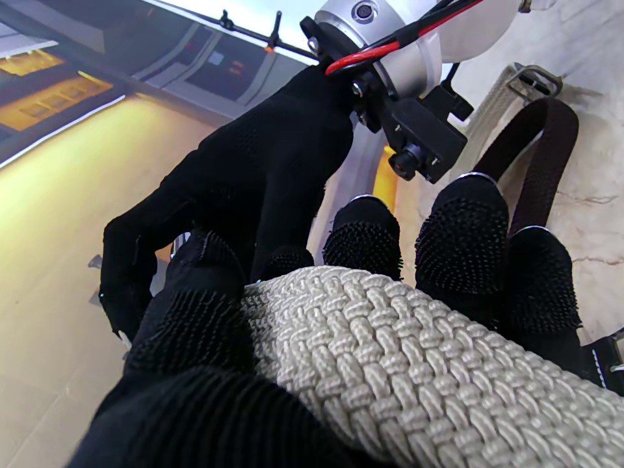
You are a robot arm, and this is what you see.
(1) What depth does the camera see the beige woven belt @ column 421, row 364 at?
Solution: Approximately 6.2 cm.
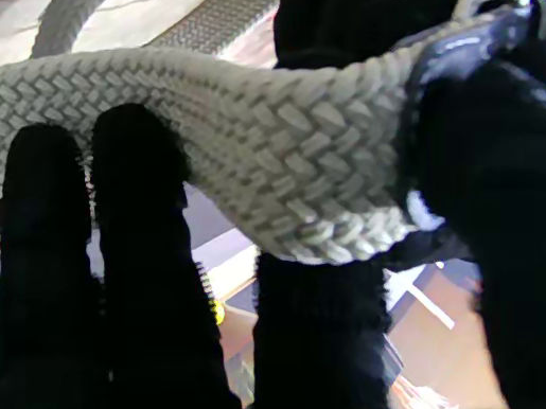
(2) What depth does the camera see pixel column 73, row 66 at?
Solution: Approximately 11.5 cm.
